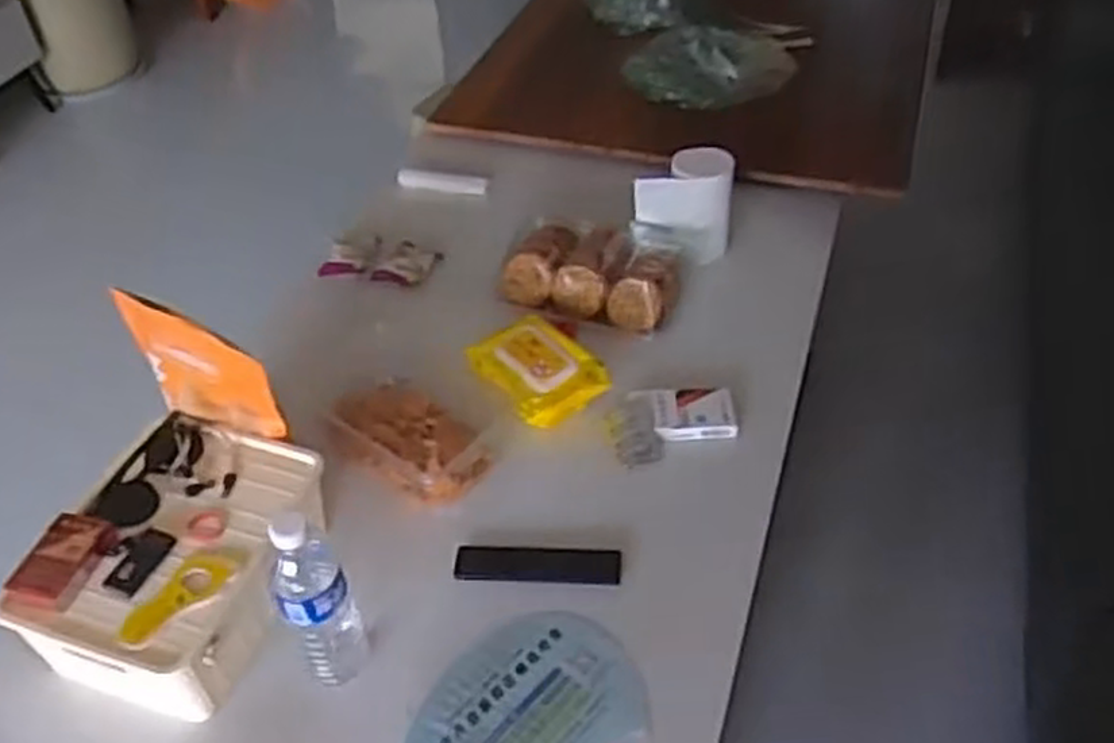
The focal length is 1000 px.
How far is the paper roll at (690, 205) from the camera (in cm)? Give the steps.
Opposite edges: (697, 146), (697, 264)
Physical size ≈ 15.3 cm
Size in pixels = 264 - 146 = 118 px
Depth = focal length · physical size / size in pixels = 1000 · 15.3 / 118 = 129.7 cm
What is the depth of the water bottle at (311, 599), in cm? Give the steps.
Opposite edges: (274, 518), (353, 677)
Physical size ≈ 15.4 cm
Size in pixels = √((353 - 274)² + (677 - 518)²) = 178 px
Depth = focal length · physical size / size in pixels = 1000 · 15.4 / 178 = 86.5 cm
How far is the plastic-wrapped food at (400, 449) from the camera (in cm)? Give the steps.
Opposite edges: (341, 397), (478, 481)
Physical size ≈ 17.7 cm
Size in pixels = √((478 - 341)² + (481 - 397)²) = 161 px
Depth = focal length · physical size / size in pixels = 1000 · 17.7 / 161 = 109.9 cm
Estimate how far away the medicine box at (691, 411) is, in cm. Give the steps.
Opposite edges: (655, 417), (736, 412)
Physical size ≈ 9.3 cm
Size in pixels = √((736 - 655)² + (417 - 412)²) = 81 px
Depth = focal length · physical size / size in pixels = 1000 · 9.3 / 81 = 114.8 cm
